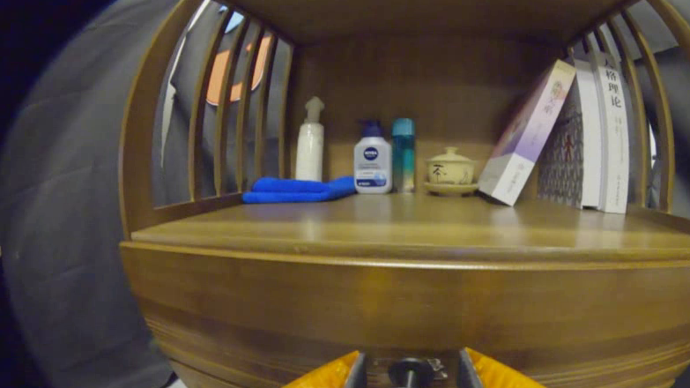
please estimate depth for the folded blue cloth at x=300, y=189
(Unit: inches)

About 14.8 in

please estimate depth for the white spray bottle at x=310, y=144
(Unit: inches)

About 18.2 in

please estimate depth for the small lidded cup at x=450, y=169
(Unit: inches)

About 14.8 in

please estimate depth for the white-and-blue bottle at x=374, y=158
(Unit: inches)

About 17.4 in

